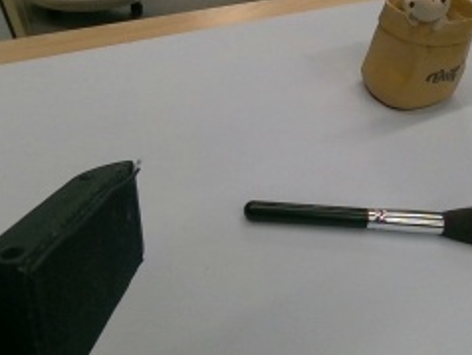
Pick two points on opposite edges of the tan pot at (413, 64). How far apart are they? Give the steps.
Actual size ≈ 7.7 cm
Edges: (375, 34), (465, 64)
Apparent size = √((465 - 375)² + (64 - 34)²) = 95 px
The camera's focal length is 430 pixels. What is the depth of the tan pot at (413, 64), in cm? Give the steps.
Distance = focal length × actual size / apparent size = 430 × 7.7 / 95 = 34.9 cm
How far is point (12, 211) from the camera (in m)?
0.258
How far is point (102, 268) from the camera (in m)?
0.080
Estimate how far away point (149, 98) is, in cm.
35.5
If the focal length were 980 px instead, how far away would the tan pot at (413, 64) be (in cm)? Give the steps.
Distance = focal length × actual size / apparent size = 980 × 7.7 / 95 = 79.4 cm
